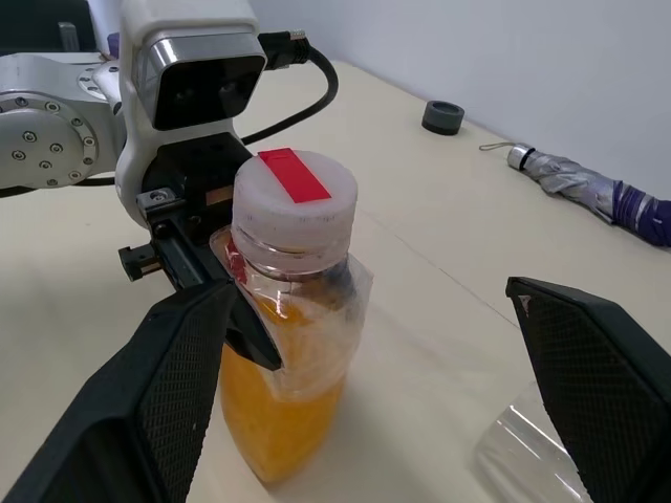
[request] In this image, which is closer: pixel (112, 155) or pixel (133, 199)?
[reply] pixel (133, 199)
[request] How far off is pixel (450, 337) from whoever took this picture (millimetres)?
[reply] ~318 millimeters
[request] Checking: how far is pixel (450, 337) from pixel (278, 271) (millimetres)?
[reply] ~227 millimeters
